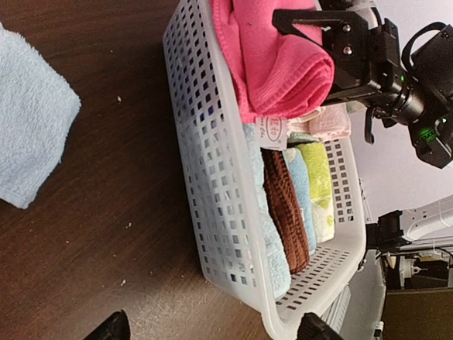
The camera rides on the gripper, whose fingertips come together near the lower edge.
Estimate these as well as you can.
Along the tool's pointing axis, how far past the tip is the blue towel at (276, 255) in millimetres? Digits only.

99

Looking at the image, how far left or right of the fingertips is the blue towel at (276, 255) in millimetres? Digits only. Count left as positive.

-50

Is the pink cloth at (288, 71) left or right of the gripper, and by how much in millimetres? Digits only. Positive means left.

-46

Camera frame question: should the TCP go up or down to point at the pink cloth at (288, 71)?

up

